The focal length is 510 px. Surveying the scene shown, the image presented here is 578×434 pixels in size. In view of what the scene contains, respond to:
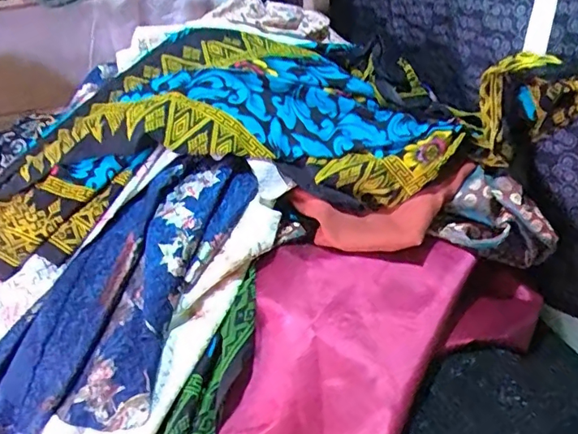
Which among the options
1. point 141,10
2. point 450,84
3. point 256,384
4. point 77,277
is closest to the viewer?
point 256,384

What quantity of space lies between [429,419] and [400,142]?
0.347m

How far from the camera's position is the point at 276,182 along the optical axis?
25.28 inches

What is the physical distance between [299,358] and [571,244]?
443mm

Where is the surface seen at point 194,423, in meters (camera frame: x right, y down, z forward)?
(-0.092, 0.202, 0.492)

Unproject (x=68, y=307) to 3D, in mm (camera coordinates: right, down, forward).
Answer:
(-257, 105, 583)

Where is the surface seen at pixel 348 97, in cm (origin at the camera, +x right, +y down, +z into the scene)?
(8.7, -17.4, 75.5)

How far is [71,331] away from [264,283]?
22.9 cm

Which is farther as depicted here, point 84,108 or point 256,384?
point 84,108

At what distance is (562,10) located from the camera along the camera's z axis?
664 millimetres

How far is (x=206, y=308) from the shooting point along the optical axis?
56.8cm

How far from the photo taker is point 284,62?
2.465 ft

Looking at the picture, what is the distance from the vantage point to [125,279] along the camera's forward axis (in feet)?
1.884

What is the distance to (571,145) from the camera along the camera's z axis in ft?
2.286

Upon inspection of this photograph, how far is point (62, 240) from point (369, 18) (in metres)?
0.779

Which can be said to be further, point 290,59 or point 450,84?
point 450,84

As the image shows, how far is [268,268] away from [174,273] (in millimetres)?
112

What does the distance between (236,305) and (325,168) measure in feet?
0.681

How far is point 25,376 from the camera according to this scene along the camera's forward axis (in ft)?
1.880

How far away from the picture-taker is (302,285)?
57.8 centimetres

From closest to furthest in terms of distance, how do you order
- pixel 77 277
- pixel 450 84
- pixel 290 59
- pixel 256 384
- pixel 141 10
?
pixel 256 384, pixel 77 277, pixel 290 59, pixel 450 84, pixel 141 10

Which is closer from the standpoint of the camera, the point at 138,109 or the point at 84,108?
the point at 138,109

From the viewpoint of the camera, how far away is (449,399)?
1.764 feet
